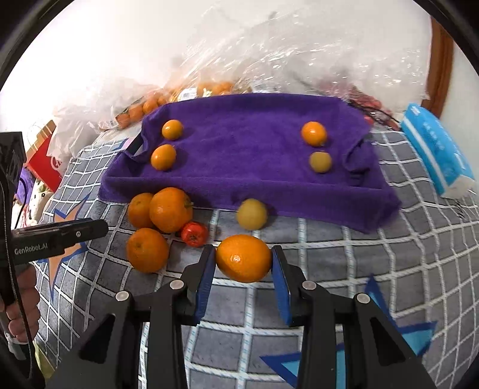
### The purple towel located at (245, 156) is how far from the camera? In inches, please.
That's 8.9 in.

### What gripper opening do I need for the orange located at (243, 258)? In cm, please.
Something like 3.4 cm.

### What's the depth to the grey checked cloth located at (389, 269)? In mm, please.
It's roughly 117 mm from the lens.

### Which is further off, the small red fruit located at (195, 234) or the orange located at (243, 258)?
The small red fruit is further.

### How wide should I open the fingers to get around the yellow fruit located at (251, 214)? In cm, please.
I'd say 2.7 cm.

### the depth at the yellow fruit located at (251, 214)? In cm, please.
Depth: 15.7 cm.

